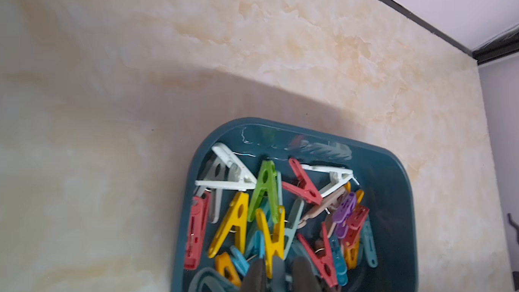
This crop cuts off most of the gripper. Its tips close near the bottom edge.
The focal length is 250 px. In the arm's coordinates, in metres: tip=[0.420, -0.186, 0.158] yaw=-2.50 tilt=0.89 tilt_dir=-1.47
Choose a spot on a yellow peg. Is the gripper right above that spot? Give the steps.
Yellow peg: pixel (236, 214)
Going straight down, the gripper lands at: (274, 277)
Gap right in the picture: about 0.040 m (as if seen from straight overhead; perspective puts the point's pixel left of the landing spot)
Gap up in the picture: about 0.017 m
Picture right, in the arm's axes = (cos(yaw), sin(yaw)) = (cos(-2.50), sin(-2.50)) = (-0.801, -0.598)
Picture up, in the arm's axes = (-sin(yaw), cos(yaw)) = (0.598, -0.801)
Move = gap right * picture right + gap up * picture up = 0.040 * (-0.801, -0.598) + 0.017 * (0.598, -0.801) = (-0.022, -0.038) m
New position = tip + move = (0.420, -0.186) + (-0.022, -0.038) = (0.398, -0.224) m
Length of the move = sqrt((-0.022)^2 + (-0.038)^2) = 0.044 m
Lined up (within 0.02 m)? 0.044 >= 0.02, so no
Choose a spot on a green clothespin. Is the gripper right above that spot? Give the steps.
Green clothespin: pixel (267, 184)
Going straight down, the gripper lands at: (274, 277)
Gap right in the picture: about 0.068 m (as if seen from straight overhead; perspective puts the point's pixel left of the landing spot)
Gap up in the picture: about 0.043 m
Picture right, in the arm's axes = (cos(yaw), sin(yaw)) = (cos(-2.50), sin(-2.50)) = (-0.801, -0.598)
Picture up, in the arm's axes = (-sin(yaw), cos(yaw)) = (0.598, -0.801)
Move = gap right * picture right + gap up * picture up = 0.068 * (-0.801, -0.598) + 0.043 * (0.598, -0.801) = (-0.029, -0.075) m
New position = tip + move = (0.420, -0.186) + (-0.029, -0.075) = (0.391, -0.261) m
Length of the move = sqrt((-0.029)^2 + (-0.075)^2) = 0.080 m
Lined up (within 0.02 m)? 0.080 >= 0.02, so no
